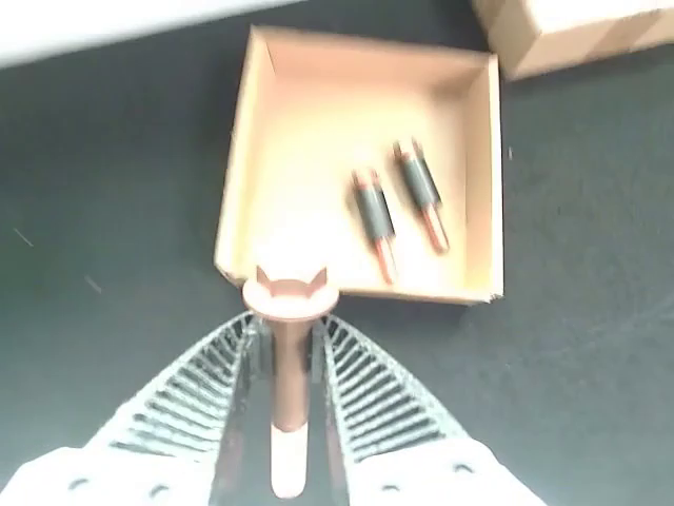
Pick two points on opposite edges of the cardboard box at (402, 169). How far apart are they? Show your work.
True span: about 16.1 cm
Edge pixels: (230, 154), (501, 178)
Span in pixels = sqrt((501 - 230)^2 + (178 - 154)^2) = 272 px
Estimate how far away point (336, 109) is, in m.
0.325
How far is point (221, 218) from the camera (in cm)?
30.9
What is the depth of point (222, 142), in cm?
32.1
